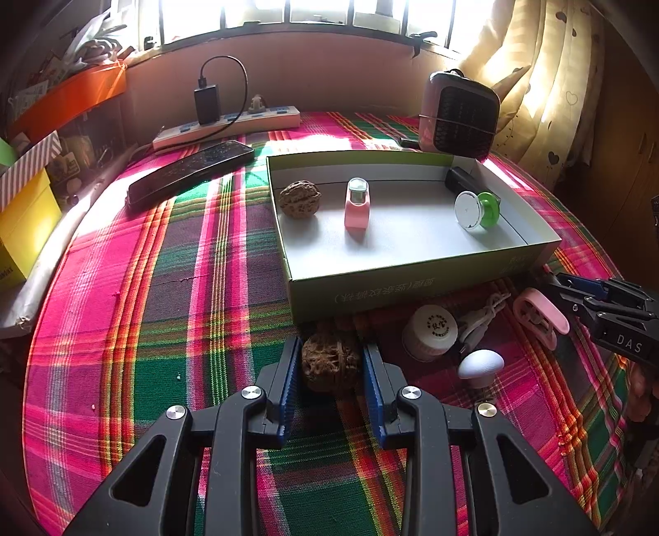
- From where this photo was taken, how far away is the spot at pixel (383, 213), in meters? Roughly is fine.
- 0.21 m
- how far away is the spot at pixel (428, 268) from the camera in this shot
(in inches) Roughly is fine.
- 5 in
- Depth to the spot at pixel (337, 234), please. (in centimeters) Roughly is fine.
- 19 cm
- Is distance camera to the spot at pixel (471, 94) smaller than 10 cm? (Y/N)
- N
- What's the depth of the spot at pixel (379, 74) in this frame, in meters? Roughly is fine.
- 0.44 m
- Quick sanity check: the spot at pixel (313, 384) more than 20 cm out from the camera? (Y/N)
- N
